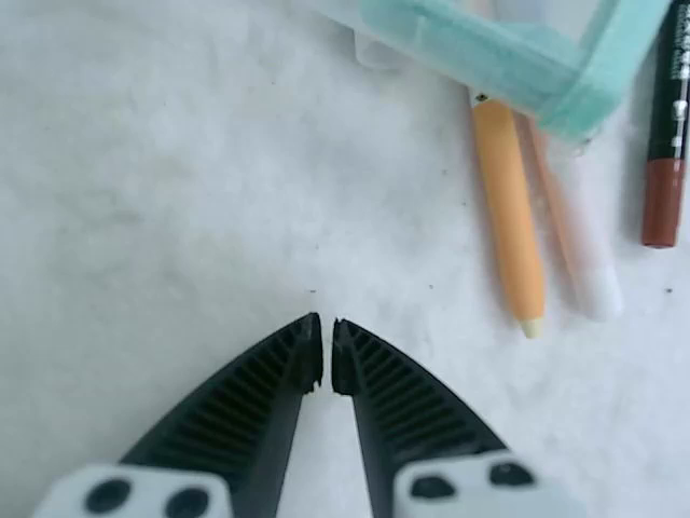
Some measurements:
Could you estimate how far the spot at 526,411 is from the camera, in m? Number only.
0.173
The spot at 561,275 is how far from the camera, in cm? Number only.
17.3
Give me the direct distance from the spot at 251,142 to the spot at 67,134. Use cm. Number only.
6.1
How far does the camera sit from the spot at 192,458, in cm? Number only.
8.6
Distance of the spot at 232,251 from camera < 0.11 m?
no
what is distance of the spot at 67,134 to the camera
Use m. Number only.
0.165
